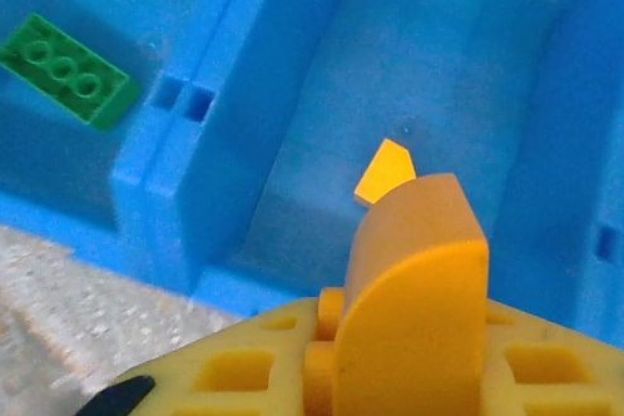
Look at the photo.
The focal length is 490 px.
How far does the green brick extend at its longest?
Roughly 6.8 centimeters
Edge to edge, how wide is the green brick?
Roughly 3.1 centimeters
